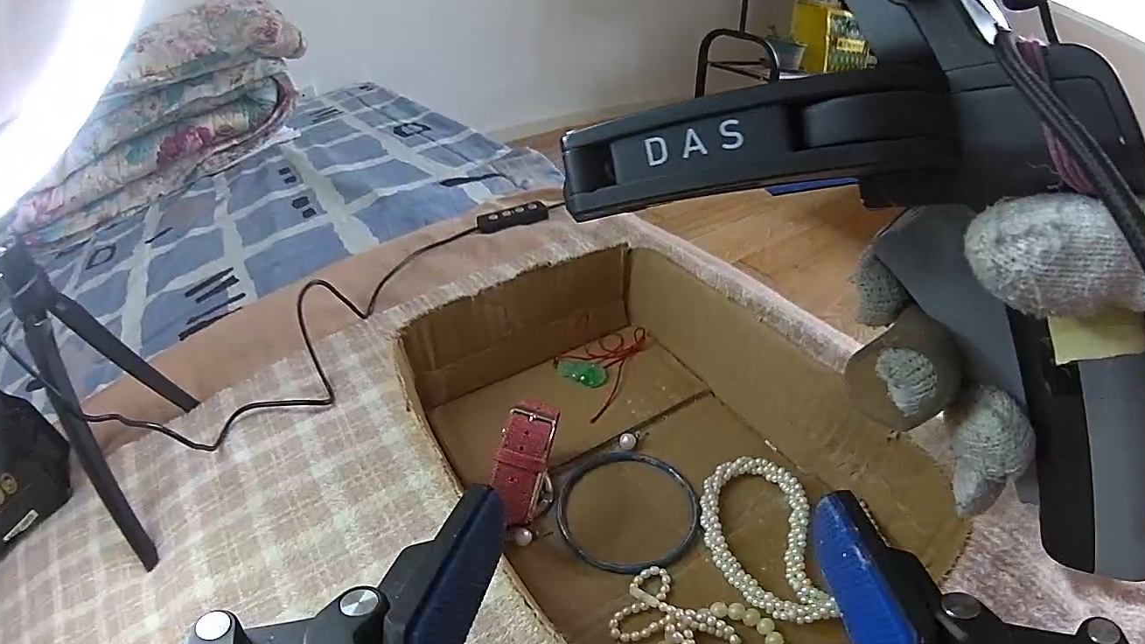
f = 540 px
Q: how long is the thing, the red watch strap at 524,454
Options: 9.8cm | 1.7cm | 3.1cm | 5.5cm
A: 5.5cm
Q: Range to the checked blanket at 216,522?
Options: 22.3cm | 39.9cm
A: 22.3cm
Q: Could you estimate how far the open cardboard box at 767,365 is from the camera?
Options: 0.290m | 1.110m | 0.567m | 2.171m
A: 0.290m
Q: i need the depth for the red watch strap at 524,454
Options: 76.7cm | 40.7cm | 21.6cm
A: 21.6cm
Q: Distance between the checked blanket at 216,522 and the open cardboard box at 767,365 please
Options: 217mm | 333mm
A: 333mm
